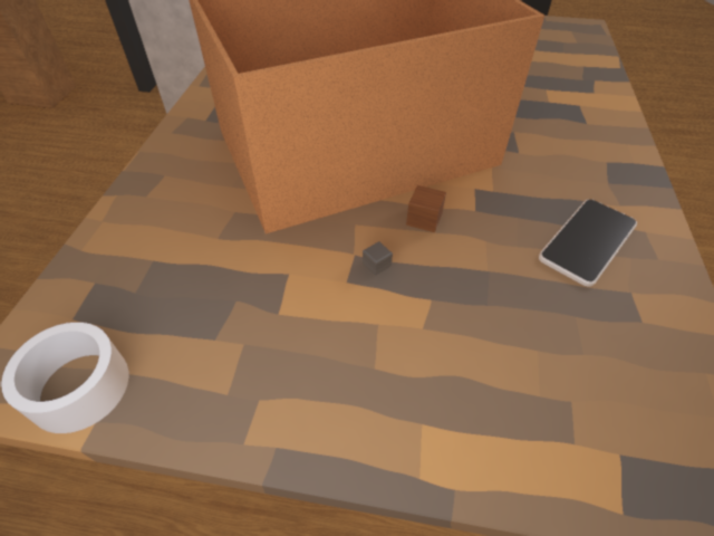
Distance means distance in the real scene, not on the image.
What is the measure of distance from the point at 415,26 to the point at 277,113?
40.8cm

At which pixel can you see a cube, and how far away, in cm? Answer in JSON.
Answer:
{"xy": [377, 258], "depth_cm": 57.1}

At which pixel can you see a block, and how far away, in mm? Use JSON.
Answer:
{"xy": [425, 208], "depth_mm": 610}

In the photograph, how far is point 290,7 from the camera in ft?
2.253

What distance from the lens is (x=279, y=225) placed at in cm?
63.3

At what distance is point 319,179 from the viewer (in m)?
0.604

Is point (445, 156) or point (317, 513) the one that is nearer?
point (445, 156)

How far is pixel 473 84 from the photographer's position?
59.7cm

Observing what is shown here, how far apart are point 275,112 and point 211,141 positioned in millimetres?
302

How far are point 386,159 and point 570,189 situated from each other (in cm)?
28.7

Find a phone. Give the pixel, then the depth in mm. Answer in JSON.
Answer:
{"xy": [588, 241], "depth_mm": 615}

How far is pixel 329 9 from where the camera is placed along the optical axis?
712 millimetres

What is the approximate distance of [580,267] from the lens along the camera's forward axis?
0.587m

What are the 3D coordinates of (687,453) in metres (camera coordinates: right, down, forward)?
(0.314, 0.176, 0.447)

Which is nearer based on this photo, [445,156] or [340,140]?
[340,140]

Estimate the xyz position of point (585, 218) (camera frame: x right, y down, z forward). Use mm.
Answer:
(312, -68, 644)

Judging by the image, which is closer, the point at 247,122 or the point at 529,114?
the point at 247,122

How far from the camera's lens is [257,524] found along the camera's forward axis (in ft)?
3.564

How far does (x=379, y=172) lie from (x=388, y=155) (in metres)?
0.027

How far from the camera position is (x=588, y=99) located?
2.820 ft
